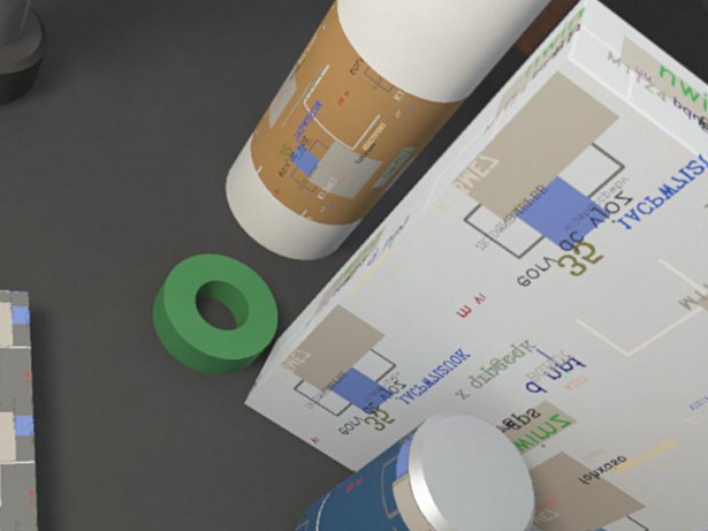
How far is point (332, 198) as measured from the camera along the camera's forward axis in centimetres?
50.7

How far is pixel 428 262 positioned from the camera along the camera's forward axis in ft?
1.197

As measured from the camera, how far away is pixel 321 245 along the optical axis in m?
0.549

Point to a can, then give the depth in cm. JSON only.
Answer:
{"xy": [426, 499], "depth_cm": 35.6}

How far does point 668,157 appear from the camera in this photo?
297 millimetres

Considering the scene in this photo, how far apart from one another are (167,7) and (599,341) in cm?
41.2

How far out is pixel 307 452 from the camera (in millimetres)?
484

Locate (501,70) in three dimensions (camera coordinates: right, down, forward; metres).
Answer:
(0.447, -0.589, 2.633)

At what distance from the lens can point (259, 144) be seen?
0.518 metres

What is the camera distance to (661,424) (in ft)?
1.265

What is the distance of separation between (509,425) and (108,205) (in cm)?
26.0

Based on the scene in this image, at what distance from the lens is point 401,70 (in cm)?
43.2

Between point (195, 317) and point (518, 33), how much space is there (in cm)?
22.4

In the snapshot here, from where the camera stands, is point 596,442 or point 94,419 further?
point 94,419

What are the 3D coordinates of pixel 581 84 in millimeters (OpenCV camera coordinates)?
(76, -60, 289)

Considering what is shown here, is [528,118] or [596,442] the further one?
[596,442]

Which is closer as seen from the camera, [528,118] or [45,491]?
[528,118]

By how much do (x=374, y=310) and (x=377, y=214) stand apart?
0.226 metres
